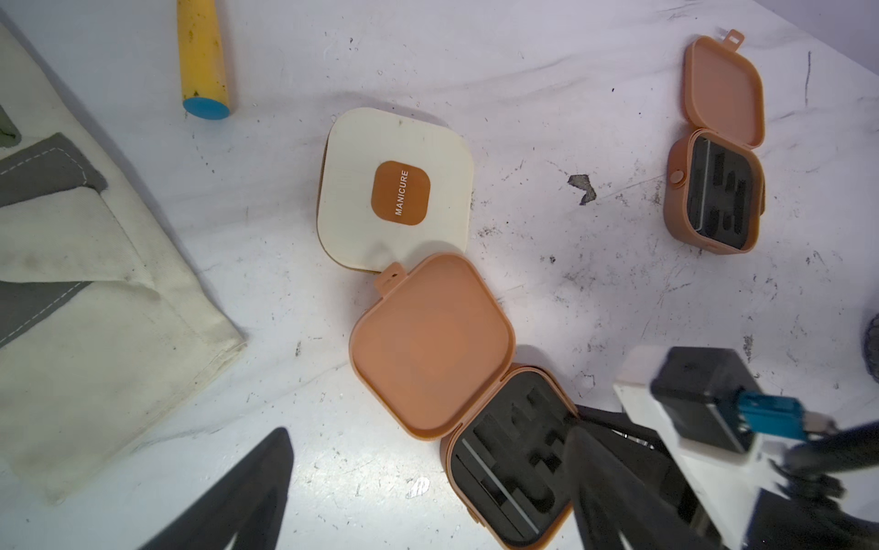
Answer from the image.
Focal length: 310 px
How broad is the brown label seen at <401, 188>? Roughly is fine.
4 centimeters
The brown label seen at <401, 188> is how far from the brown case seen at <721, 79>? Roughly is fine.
39 centimeters
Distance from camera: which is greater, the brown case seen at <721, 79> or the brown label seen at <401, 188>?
The brown case
